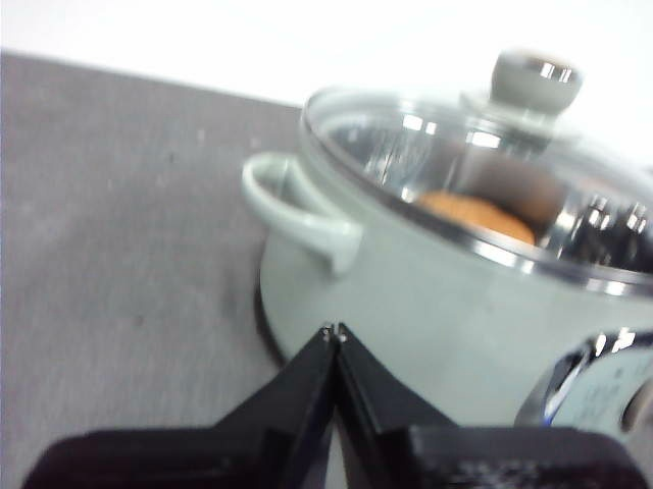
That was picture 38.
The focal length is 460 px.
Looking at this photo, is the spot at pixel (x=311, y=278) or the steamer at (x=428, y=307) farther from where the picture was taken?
The spot at pixel (x=311, y=278)
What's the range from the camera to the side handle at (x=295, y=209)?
Approximately 8.4 inches
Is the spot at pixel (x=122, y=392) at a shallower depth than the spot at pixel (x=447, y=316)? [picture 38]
No
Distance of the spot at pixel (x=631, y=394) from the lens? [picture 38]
Approximately 7.2 inches
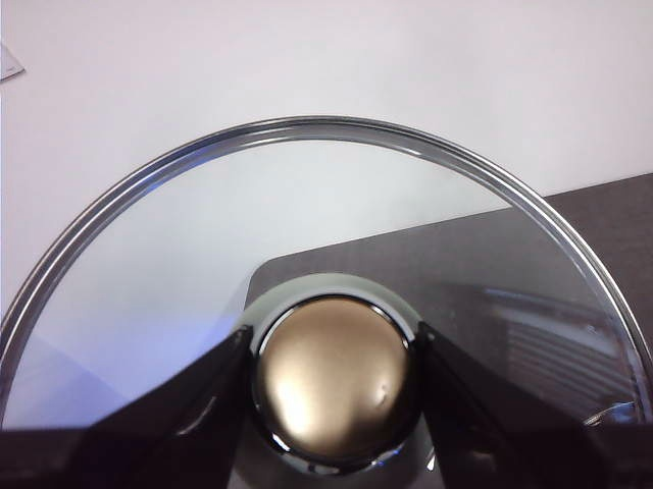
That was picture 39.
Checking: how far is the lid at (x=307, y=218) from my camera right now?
Approximately 31.6 inches
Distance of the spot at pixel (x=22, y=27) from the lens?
Approximately 27.4 inches
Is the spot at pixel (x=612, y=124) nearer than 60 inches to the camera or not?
Yes
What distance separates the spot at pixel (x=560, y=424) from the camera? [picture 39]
Approximately 3.0 inches
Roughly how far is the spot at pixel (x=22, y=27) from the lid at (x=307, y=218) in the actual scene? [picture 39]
Approximately 20.5 inches
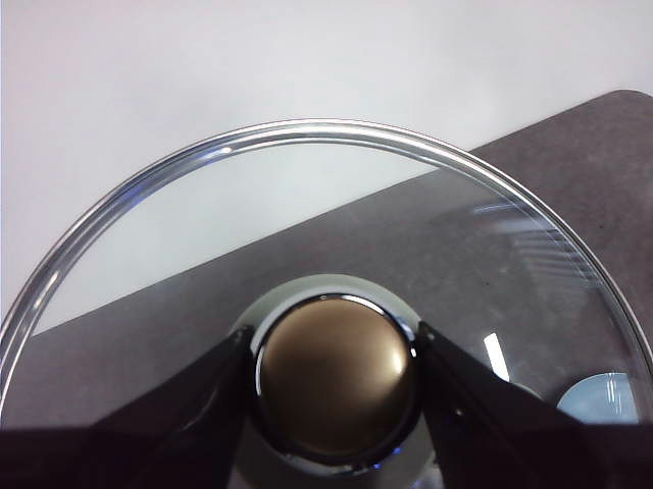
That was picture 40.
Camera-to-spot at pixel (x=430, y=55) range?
Approximately 29.4 inches
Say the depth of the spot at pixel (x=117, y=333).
Approximately 28.0 inches
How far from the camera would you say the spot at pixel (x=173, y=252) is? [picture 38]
Approximately 13.6 inches
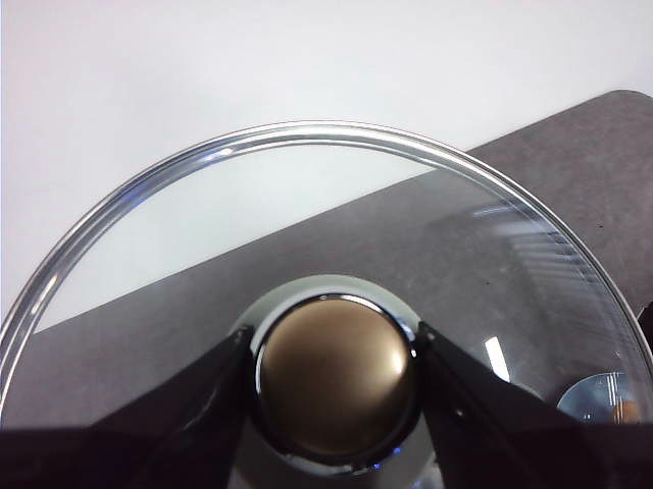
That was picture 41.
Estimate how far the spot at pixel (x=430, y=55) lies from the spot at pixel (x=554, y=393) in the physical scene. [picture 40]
Approximately 20.9 inches
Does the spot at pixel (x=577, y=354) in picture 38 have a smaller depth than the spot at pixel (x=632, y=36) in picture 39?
Yes
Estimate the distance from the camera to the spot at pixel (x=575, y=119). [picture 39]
Approximately 27.2 inches
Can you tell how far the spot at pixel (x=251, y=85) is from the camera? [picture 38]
Approximately 28.9 inches
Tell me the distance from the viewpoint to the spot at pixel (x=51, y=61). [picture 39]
Approximately 27.8 inches
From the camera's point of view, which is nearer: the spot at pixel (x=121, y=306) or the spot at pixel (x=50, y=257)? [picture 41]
The spot at pixel (x=50, y=257)
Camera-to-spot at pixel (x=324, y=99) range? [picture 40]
Approximately 28.7 inches
